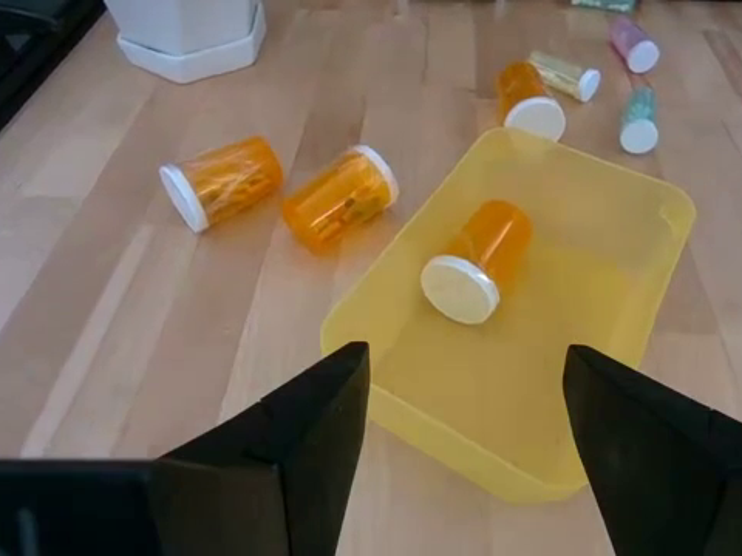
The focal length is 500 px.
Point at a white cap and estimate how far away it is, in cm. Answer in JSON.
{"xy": [458, 286], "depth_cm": 27.7}
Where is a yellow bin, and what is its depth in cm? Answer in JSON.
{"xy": [466, 379], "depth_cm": 27.7}
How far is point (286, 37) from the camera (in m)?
0.494
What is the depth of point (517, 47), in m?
0.492
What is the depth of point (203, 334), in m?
0.292
